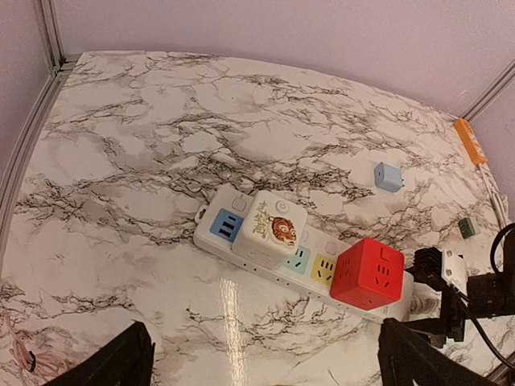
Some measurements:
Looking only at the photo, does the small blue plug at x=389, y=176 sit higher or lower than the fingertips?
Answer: higher
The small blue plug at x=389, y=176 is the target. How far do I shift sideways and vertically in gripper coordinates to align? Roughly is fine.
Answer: 21 centimetres to the right and 6 centimetres down
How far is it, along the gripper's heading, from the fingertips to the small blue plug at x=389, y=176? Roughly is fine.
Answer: around 34 centimetres
